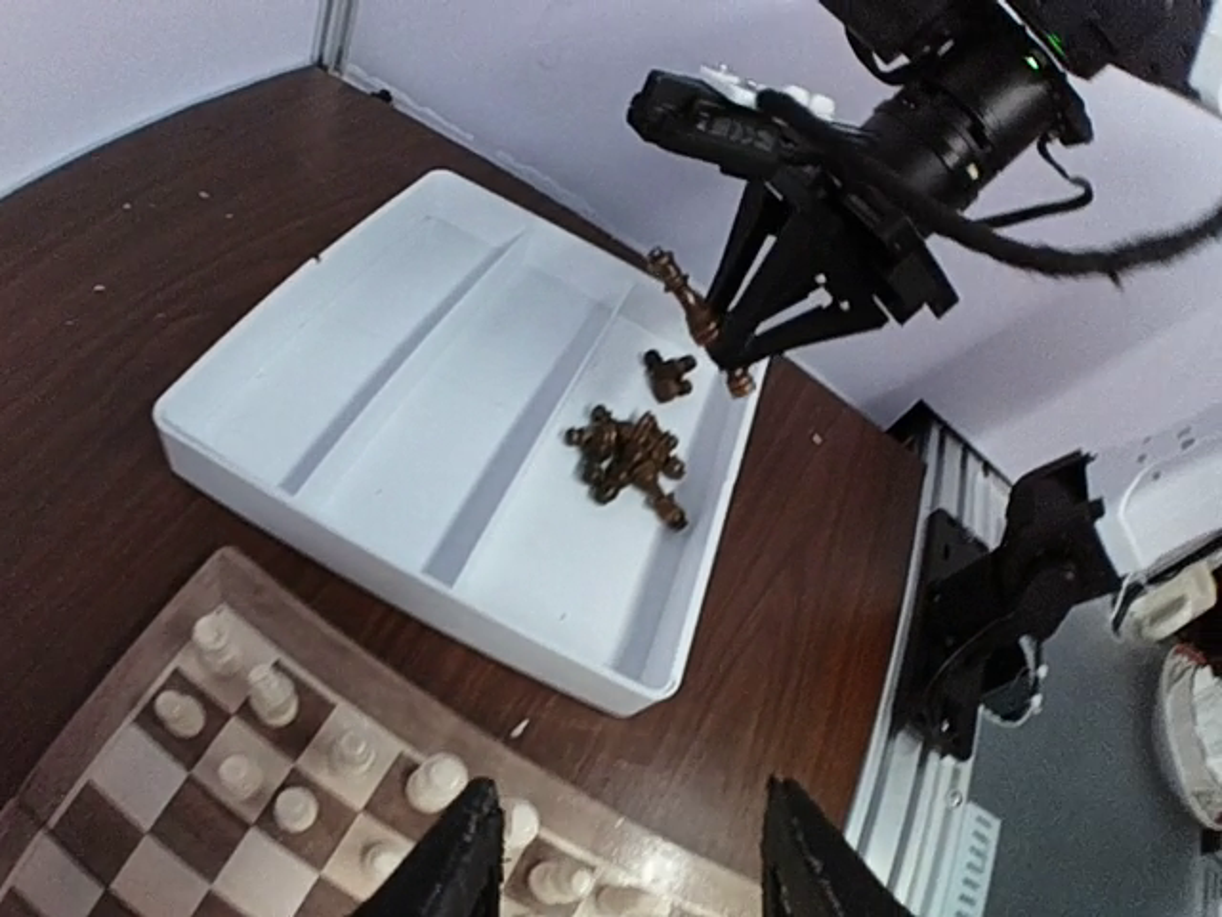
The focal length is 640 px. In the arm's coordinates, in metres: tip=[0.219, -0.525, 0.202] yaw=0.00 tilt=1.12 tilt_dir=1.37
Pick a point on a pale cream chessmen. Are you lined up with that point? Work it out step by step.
Pale cream chessmen: at (176, 707)
Where the gripper would land, going straight down: (466, 857)
Offset right in the picture: about -0.123 m
Offset up in the picture: about 0.031 m
Picture right, in the arm's axes = (cos(yaw), sin(yaw)) = (cos(0.00), sin(0.00)) = (1.000, 0.000)
Picture up, in the arm's axes = (-sin(yaw), cos(yaw)) = (0.000, 1.000)
Move = offset right * picture right + offset up * picture up = -0.123 * (1.000, 0.000) + 0.031 * (0.000, 1.000) = (-0.123, 0.031) m
Target = tip + move = (0.219, -0.525) + (-0.123, 0.031) = (0.096, -0.494) m
Distance to move = sqrt((-0.123)^2 + 0.031^2) = 0.127 m
Lined up (within 0.02 m)? 0.127 >= 0.02, so no
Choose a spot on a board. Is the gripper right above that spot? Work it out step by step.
Board: at (121, 826)
Where the gripper would land, going straight down: (466, 857)
Offset right in the picture: about -0.137 m
Offset up in the picture: about -0.019 m (as if seen from straight overhead; perspective puts the point's pixel above the landing spot)
Picture right, in the arm's axes = (cos(yaw), sin(yaw)) = (cos(0.00), sin(0.00)) = (1.000, 0.000)
Picture up, in the arm's axes = (-sin(yaw), cos(yaw)) = (0.000, 1.000)
Move = offset right * picture right + offset up * picture up = -0.137 * (1.000, 0.000) + (-0.019) * (0.000, 1.000) = (-0.137, -0.019) m
Target = tip + move = (0.219, -0.525) + (-0.137, -0.019) = (0.082, -0.544) m
Distance to move = sqrt((-0.137)^2 + (-0.019)^2) = 0.138 m
Lined up (within 0.02 m)? 0.138 >= 0.02, so no
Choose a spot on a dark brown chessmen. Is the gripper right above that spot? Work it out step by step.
Dark brown chessmen: at (669, 383)
Where the gripper would land, going straight down: (466, 857)
Offset right in the picture: about 0.088 m
Offset up in the picture: about 0.282 m
Picture right, in the arm's axes = (cos(yaw), sin(yaw)) = (cos(0.00), sin(0.00)) = (1.000, 0.000)
Picture up, in the arm's axes = (-sin(yaw), cos(yaw)) = (0.000, 1.000)
Move = offset right * picture right + offset up * picture up = 0.088 * (1.000, 0.000) + 0.282 * (0.000, 1.000) = (0.088, 0.282) m
Target = tip + move = (0.219, -0.525) + (0.088, 0.282) = (0.307, -0.243) m
Distance to move = sqrt(0.088^2 + 0.282^2) = 0.295 m
Lined up (within 0.02 m)? 0.295 >= 0.02, so no
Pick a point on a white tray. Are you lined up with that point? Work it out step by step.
White tray: at (379, 415)
Where the gripper would land, going straight down: (466, 857)
Offset right in the picture: about -0.077 m
Offset up in the picture: about 0.204 m
Picture right, in the arm's axes = (cos(yaw), sin(yaw)) = (cos(0.00), sin(0.00)) = (1.000, 0.000)
Picture up, in the arm's axes = (-sin(yaw), cos(yaw)) = (0.000, 1.000)
Move = offset right * picture right + offset up * picture up = -0.077 * (1.000, 0.000) + 0.204 * (0.000, 1.000) = (-0.077, 0.204) m
Target = tip + move = (0.219, -0.525) + (-0.077, 0.204) = (0.142, -0.321) m
Distance to move = sqrt((-0.077)^2 + 0.204^2) = 0.218 m
Lined up (within 0.02 m)? 0.218 >= 0.02, so no
